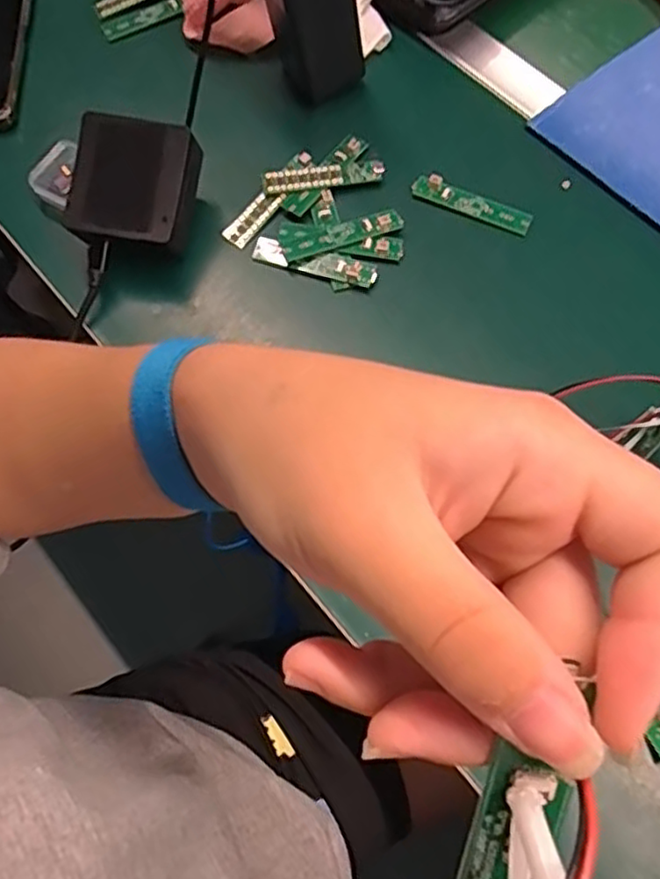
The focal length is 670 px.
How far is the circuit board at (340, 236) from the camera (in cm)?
45.7
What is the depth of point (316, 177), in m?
0.47
